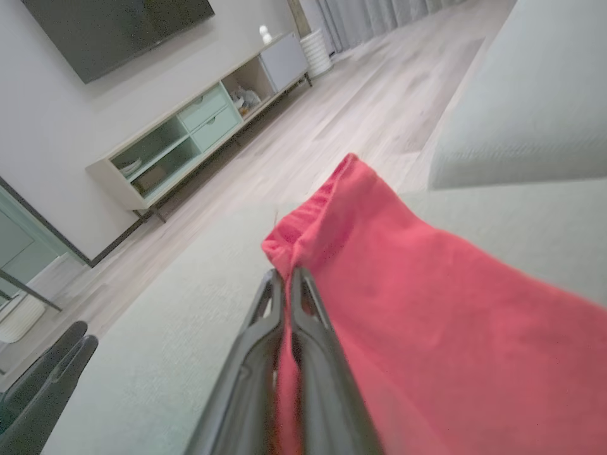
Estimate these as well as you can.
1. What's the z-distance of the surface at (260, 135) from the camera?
2.48 m
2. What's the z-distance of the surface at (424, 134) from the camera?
1.29 m
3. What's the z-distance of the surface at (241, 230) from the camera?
0.52 m
